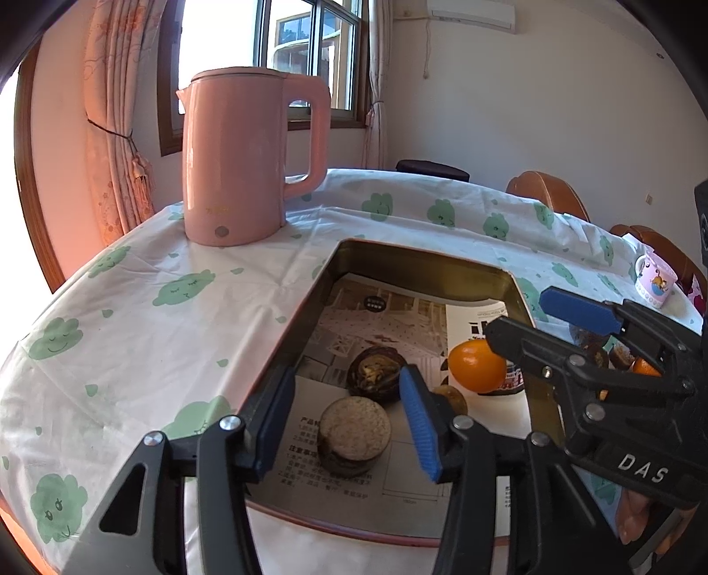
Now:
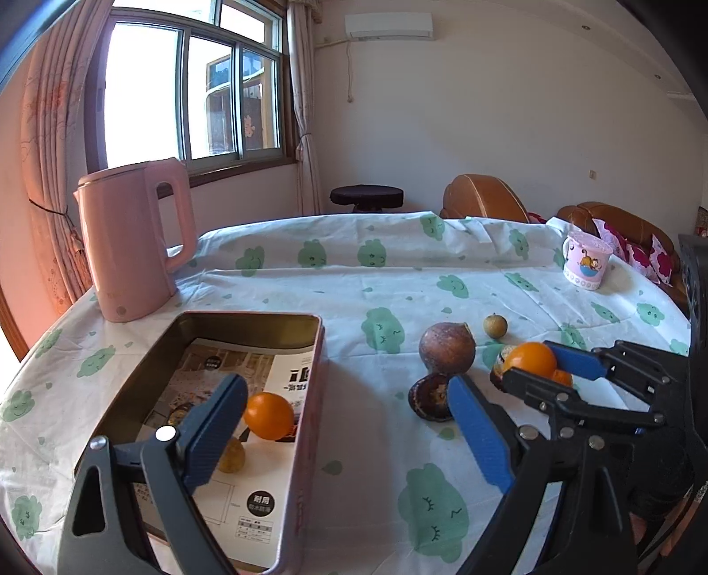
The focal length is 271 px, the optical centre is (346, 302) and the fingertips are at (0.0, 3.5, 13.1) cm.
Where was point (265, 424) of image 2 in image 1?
[489, 374]
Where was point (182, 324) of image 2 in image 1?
[342, 252]
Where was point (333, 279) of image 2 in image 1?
[467, 242]
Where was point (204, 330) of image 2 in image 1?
[361, 264]
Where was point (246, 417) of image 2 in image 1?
[457, 366]
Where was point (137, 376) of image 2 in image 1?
[306, 305]
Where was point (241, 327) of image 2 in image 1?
[407, 269]
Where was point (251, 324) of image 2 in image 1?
[420, 267]
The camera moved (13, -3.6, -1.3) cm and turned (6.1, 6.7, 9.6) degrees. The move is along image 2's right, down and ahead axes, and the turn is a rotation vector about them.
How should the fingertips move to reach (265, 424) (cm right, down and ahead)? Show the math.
Match in image 1: (489, 374)
Lens distortion: too large to triangulate
Depth by eye ≈ 16.1 cm
Right of the camera ≈ -5.3 cm
Down from the camera ≈ 8.1 cm
From the fingertips = (right, down, depth) - fingertips = (-5.3, 8.1, 16.1) - (0.0, 3.5, 13.1) = (-5.3, 4.6, 3.0) cm
Between the fingers? no
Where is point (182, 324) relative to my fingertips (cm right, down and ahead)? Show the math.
Match in image 1: (342, 252)
Lens distortion: too large to triangulate
Depth by eye ≈ 23.5 cm
Right of the camera ≈ -16.4 cm
Down from the camera ≈ 2.2 cm
From the fingertips = (right, down, depth) - fingertips = (-16.4, 2.2, 23.5) - (0.0, 3.5, 13.1) = (-16.4, -1.3, 10.4) cm
Between the fingers? no
